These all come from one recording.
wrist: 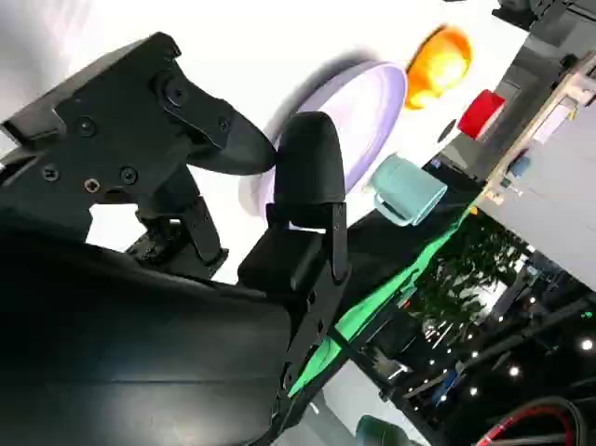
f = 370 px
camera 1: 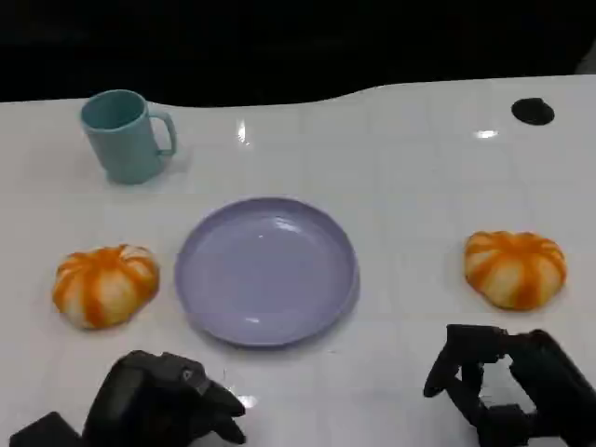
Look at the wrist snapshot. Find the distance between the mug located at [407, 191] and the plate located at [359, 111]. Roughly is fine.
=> Approximately 0.2 m.
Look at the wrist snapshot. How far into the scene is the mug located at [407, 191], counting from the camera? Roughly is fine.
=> Roughly 0.5 m.
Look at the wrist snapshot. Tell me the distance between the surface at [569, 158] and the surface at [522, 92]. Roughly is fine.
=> They're about 0.5 m apart.
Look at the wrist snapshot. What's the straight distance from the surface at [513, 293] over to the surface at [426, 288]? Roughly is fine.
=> Close to 1.4 m.
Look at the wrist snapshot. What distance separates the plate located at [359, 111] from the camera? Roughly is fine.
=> It's about 0.4 m away.
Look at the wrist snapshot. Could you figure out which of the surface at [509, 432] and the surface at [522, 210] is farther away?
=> It's the surface at [509, 432].
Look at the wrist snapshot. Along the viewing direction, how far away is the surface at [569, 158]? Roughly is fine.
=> 2.0 m or so.
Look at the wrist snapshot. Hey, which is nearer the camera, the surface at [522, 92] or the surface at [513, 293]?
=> The surface at [522, 92] sits closer.
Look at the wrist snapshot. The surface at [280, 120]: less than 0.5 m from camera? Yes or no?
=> yes
